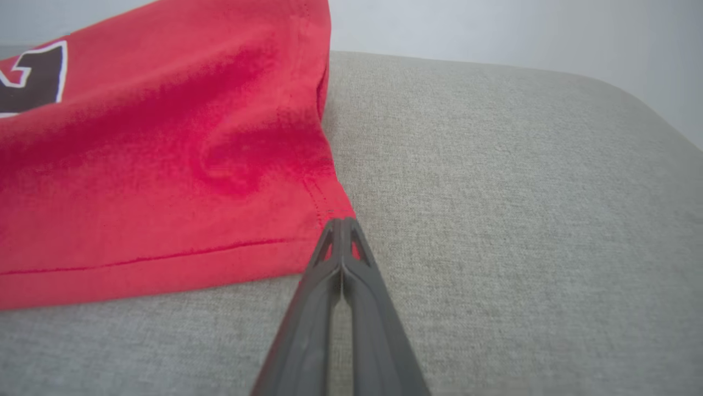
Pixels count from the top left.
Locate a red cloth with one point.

column 165, row 164

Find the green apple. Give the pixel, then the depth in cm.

not visible

